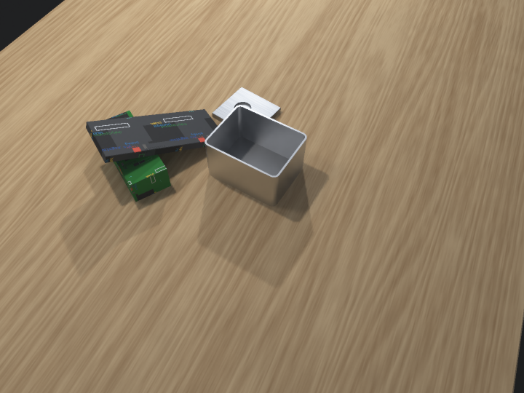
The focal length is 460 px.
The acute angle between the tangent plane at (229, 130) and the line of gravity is 0°.
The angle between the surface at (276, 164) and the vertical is 90°.
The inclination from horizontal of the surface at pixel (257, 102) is 0°.
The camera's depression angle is 55°.
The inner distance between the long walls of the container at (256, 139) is 82 mm.
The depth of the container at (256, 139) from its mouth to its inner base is 63 mm.
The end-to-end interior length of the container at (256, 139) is 107 mm.
